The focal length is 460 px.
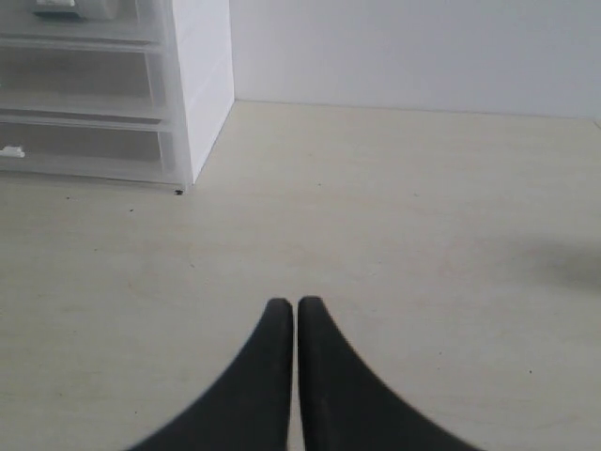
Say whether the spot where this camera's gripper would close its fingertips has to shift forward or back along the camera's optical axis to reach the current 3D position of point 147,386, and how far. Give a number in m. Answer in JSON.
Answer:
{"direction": "forward", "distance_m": 0.175}

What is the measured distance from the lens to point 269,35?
0.622m

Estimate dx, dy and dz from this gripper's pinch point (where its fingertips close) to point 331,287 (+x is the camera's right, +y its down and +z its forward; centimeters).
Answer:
(2.6, 3.3, 25.0)

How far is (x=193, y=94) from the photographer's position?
0.465 metres

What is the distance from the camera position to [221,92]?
58.2 centimetres

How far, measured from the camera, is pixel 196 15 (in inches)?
18.08

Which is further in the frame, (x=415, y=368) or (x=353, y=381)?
(x=415, y=368)

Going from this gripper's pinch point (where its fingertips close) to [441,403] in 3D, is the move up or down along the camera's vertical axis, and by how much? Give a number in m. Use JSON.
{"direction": "down", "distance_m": 0.091}

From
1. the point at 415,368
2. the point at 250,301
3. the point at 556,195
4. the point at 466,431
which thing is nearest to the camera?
the point at 466,431

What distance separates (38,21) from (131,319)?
272 mm

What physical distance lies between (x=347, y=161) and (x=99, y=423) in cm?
36.4

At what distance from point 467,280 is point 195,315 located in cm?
21.8

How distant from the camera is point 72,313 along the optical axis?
0.342 meters

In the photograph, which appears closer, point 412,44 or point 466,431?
point 466,431

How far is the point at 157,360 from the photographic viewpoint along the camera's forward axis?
1.019ft

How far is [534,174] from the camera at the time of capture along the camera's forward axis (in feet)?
1.718

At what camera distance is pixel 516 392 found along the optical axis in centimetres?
29.8

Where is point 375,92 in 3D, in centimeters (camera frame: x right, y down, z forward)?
(10.7, -16.0, 65.2)

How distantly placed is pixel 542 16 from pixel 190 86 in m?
0.442

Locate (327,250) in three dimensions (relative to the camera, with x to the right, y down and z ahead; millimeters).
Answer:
(25, 39, 407)

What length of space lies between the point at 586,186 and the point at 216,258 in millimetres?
403

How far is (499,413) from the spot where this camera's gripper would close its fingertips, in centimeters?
22.7

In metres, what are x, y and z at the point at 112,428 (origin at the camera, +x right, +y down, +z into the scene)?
(-0.109, 0.129, 0.272)

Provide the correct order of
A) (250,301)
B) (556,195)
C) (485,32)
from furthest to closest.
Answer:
(485,32) > (556,195) > (250,301)

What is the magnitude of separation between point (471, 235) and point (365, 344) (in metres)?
0.169

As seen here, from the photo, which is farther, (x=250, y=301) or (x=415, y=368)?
(x=250, y=301)

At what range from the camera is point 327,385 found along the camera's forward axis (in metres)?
0.077
